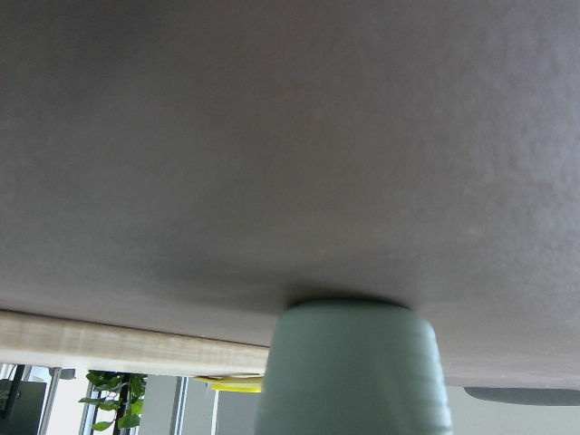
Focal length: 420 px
Operator: How far away from the viewer does the point at column 379, row 296 sit? Reply in plain English.
Robot: 13.4 centimeters from the camera.
Operator: If I'm looking through this camera, how far away is the point at column 284, row 307? Reply in plain English.
Robot: The point at column 284, row 307 sits about 15.8 centimeters away.
Operator: What depth would a depth sensor at the camera report for the point at column 459, row 265? Reply in plain English.
Robot: 9.9 centimeters.
Operator: Report the depth value at the point at column 298, row 238. Reply in plain English.
Robot: 8.8 centimeters from the camera.
Operator: how far is the point at column 111, row 326 from the point at column 298, row 238 in real life
Reply in plain English.
Robot: Straight line: 18.1 centimeters.
Operator: From this vantage point, how far off is the point at column 290, row 232? Reply in plain English.
Robot: The depth is 8.5 centimeters.
Operator: Which is more close to camera, the point at column 180, row 112 or the point at column 111, row 326? Reply in plain English.
Robot: I'd say the point at column 180, row 112.
